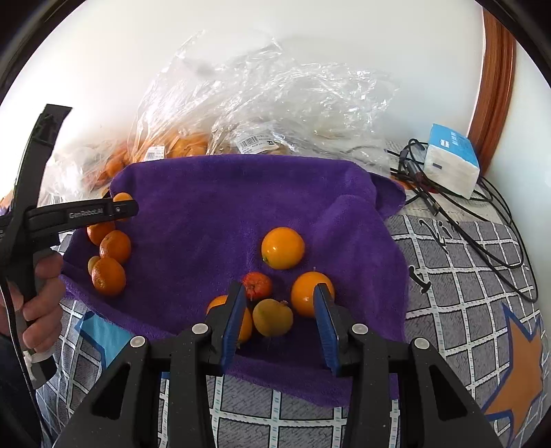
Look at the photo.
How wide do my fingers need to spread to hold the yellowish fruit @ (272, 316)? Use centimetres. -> 2.7 centimetres
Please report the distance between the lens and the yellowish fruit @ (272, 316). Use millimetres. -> 129 millimetres
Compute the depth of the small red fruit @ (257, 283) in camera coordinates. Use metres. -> 0.148 metres
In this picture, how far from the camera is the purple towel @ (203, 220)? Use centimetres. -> 21.5 centimetres
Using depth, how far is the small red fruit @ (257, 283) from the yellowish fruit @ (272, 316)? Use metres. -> 0.028 metres
